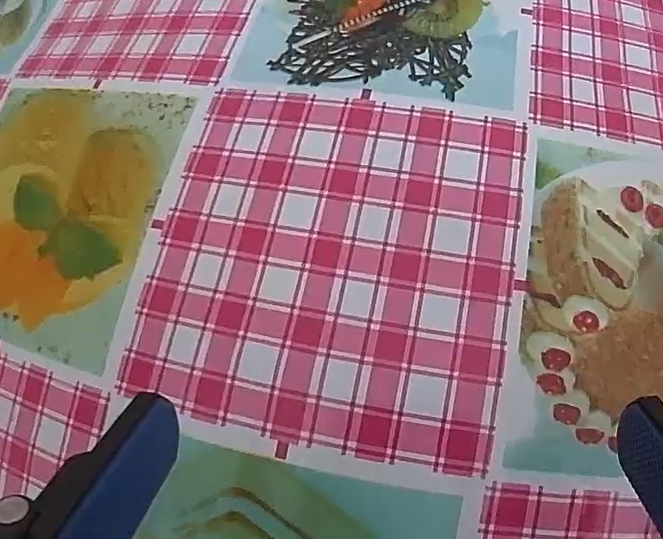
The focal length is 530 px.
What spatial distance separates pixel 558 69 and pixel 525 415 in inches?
5.31

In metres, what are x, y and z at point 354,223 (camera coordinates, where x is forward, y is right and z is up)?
(0.176, 0.008, 0.015)

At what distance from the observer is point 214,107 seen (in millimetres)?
201

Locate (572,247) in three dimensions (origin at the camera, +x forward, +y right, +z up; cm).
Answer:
(16.3, 8.0, 0.7)

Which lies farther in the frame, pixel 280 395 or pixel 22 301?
pixel 22 301

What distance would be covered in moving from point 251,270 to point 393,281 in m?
0.047

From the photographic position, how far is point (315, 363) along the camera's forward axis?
0.162m

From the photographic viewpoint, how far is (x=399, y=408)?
0.154 m

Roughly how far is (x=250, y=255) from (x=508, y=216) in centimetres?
8.7

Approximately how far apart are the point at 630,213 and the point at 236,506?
162 millimetres

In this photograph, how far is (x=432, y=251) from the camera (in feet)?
0.556

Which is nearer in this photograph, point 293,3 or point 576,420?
point 576,420

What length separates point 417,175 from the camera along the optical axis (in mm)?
178

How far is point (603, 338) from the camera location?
15.2 centimetres

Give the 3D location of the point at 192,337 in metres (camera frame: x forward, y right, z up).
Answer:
(0.169, -0.046, -0.022)

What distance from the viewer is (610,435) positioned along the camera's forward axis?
0.463 ft

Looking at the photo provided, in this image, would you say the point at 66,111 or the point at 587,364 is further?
the point at 66,111

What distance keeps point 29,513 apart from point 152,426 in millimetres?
33

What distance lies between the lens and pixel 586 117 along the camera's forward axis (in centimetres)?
17.8

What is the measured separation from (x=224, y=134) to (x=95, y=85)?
77 mm

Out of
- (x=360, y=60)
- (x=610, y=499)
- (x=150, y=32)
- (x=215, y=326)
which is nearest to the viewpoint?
(x=610, y=499)

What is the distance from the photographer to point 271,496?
0.490ft

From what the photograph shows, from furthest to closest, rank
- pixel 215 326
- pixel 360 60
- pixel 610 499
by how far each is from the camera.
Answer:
pixel 360 60, pixel 215 326, pixel 610 499
